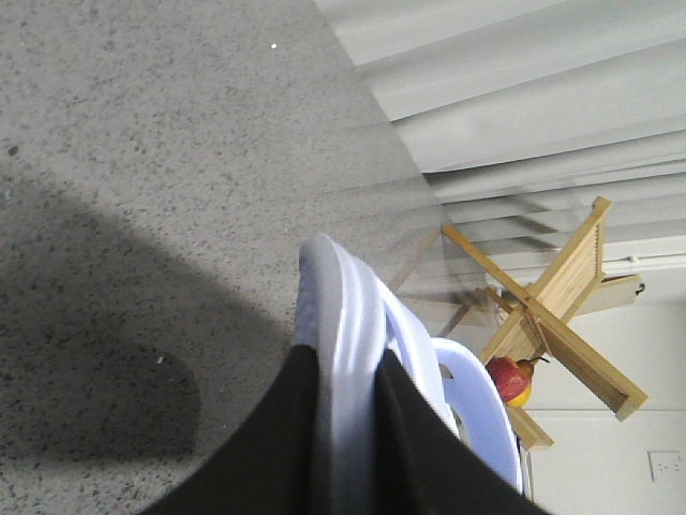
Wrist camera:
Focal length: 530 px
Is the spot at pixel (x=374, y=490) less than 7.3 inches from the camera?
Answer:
yes
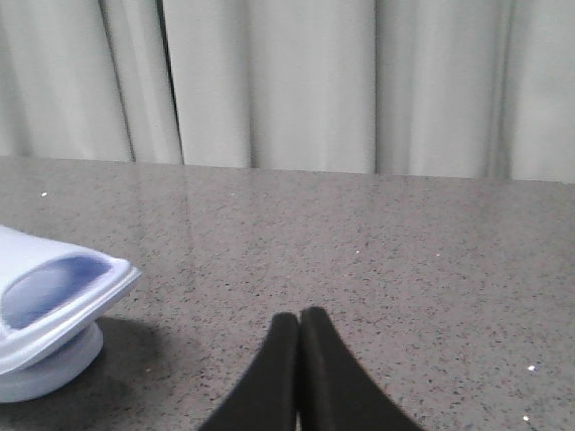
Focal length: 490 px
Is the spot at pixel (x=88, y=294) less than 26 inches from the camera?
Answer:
yes
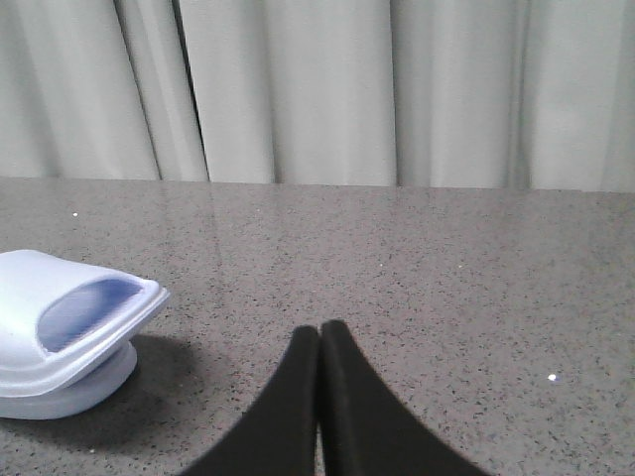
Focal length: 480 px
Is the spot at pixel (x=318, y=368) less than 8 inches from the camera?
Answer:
yes
